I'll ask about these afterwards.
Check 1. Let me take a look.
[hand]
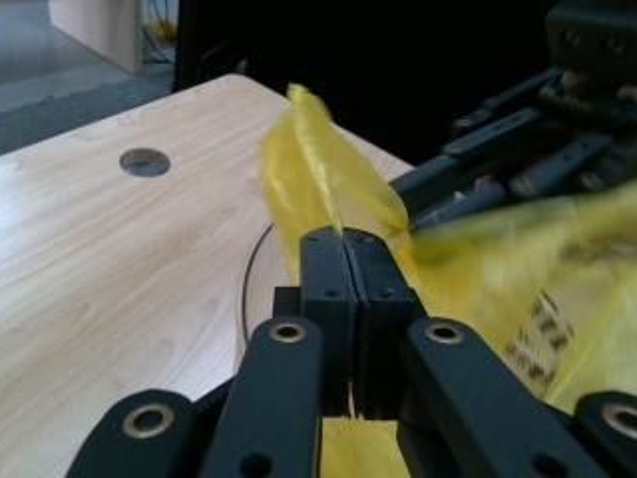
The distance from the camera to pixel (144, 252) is 13.7 inches.
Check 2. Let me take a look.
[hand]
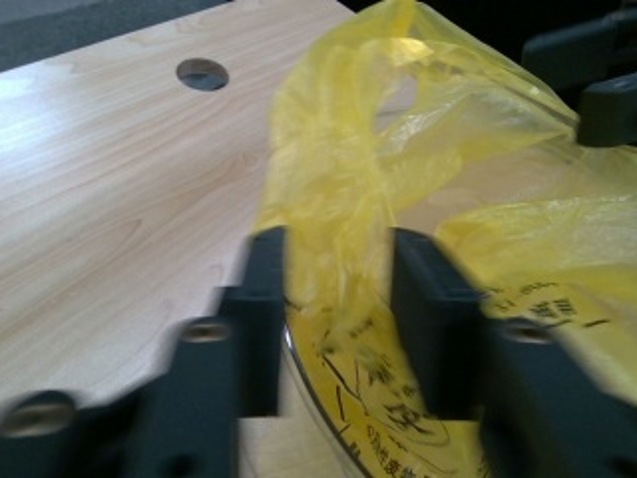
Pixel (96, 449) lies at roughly 2.4 inches from the camera.
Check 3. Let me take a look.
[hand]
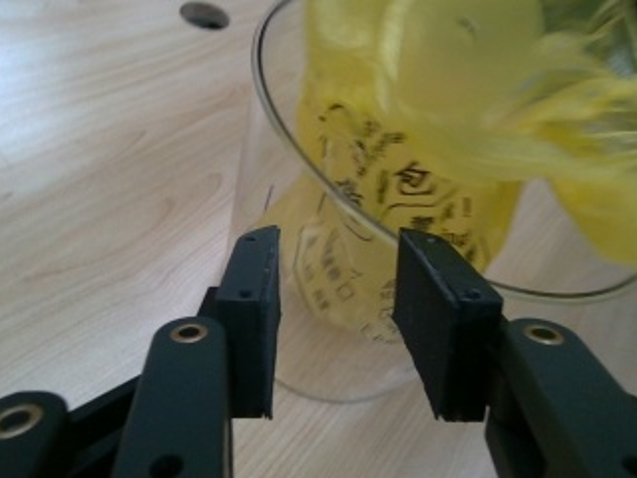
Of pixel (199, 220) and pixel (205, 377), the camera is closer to pixel (205, 377).
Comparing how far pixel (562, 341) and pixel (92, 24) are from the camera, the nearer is pixel (562, 341).
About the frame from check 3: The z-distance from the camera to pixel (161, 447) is 1.9 inches.
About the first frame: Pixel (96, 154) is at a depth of 16.5 inches.
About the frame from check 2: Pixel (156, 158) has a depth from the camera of 13.0 inches.
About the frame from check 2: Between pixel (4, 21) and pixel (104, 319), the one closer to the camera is pixel (104, 319).
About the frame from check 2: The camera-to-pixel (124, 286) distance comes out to 10.5 inches.
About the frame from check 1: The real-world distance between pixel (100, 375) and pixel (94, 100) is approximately 65.4 inches.
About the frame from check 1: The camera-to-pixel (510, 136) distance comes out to 7.7 inches.
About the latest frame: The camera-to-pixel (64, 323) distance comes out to 8.8 inches.
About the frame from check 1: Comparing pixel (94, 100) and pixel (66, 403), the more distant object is pixel (94, 100).
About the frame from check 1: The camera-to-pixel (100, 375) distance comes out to 10.6 inches.
